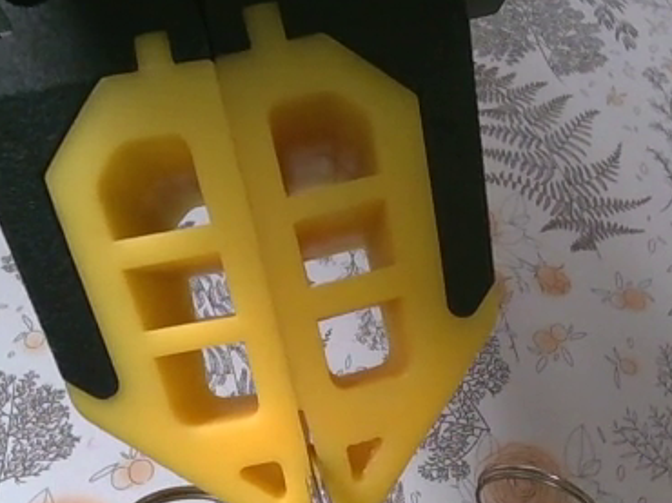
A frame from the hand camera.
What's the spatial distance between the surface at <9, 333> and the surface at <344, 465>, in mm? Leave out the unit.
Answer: 275
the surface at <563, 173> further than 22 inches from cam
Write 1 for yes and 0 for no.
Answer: 0
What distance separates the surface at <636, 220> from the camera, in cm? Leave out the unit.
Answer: 40.8
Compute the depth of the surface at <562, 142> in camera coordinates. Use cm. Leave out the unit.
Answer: 43.9
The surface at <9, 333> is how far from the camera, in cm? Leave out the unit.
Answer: 32.0
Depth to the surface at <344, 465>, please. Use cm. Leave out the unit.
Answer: 8.9
